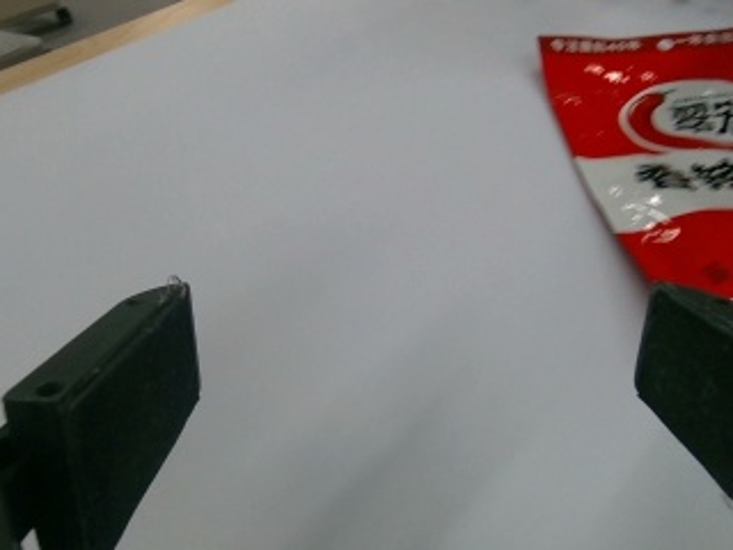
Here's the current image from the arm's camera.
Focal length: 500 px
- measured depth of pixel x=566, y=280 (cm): 20.9
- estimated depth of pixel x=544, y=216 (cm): 23.3
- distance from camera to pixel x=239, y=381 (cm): 18.8
